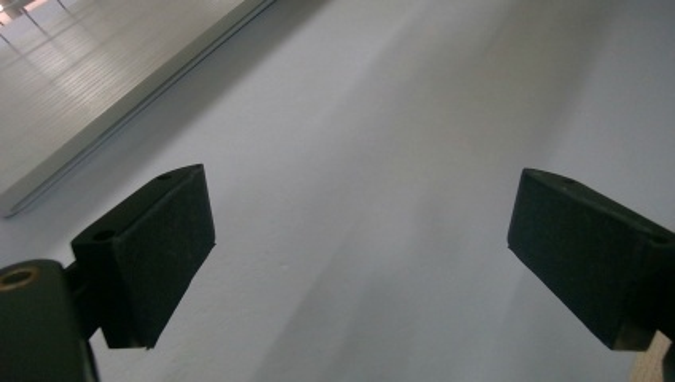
1. Range to the point at [269, 333] in centimeters?
Approximately 13.4 cm.
2. How far is the point at [89, 206] from where the picture was taken in centimeters?
It's about 18.2 cm away.
3. What is the range offset of the point at [212, 124] behind the point at [557, 207] in centimeters?
I'd say 12.3 cm.
4. Need depth of the point at [331, 124] from the camera. [centimeters]
I'd estimate 18.8 cm.
5. How much is the distance from the point at [513, 194] to the point at [89, 206] in centimeters?
It's about 21.1 cm.
